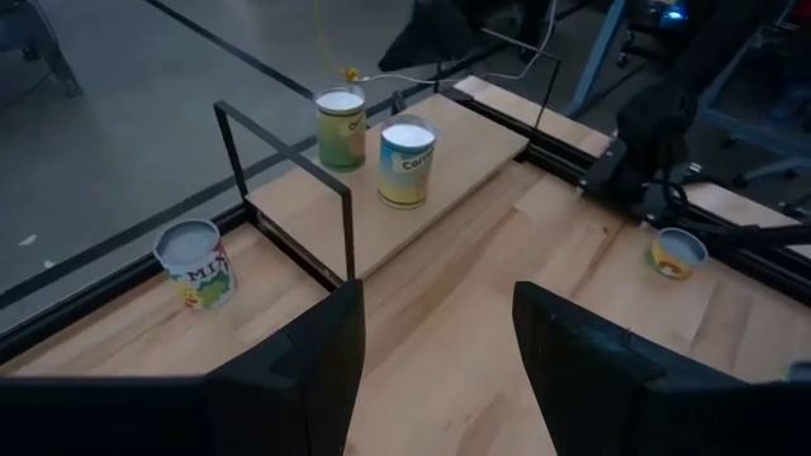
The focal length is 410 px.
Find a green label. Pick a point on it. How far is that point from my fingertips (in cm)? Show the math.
Where the fingertips would meet: at (446, 303), depth ~ 11.0 cm
Green label: at (341, 127), depth ~ 52.9 cm
Ahead = object depth - fingertip depth = 52.9 - 11.0 = 41.9 cm
Right of the fingertips ~ -9.6 cm
Down from the fingertips ~ -15.4 cm
Straight-line distance = sqrt(ahead**2 + right**2 + down**2) = sqrt(41.9**2 + (-9.6)**2 + (-15.4)**2) = 45.7 cm
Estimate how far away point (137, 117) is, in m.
2.153
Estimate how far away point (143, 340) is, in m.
0.434
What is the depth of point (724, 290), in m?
0.547
